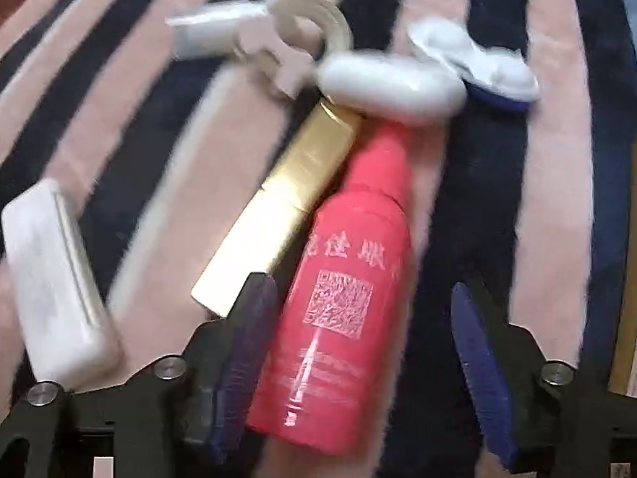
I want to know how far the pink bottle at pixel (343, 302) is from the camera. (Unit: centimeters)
11.5 centimeters
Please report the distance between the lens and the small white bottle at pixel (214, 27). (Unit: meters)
0.187 meters
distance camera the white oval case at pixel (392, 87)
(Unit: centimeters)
15.7 centimeters
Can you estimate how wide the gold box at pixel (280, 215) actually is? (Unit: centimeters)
2.0 centimeters
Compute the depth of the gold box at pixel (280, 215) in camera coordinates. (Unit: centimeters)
14.7 centimeters
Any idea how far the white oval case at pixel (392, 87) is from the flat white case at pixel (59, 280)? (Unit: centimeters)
14.0 centimeters
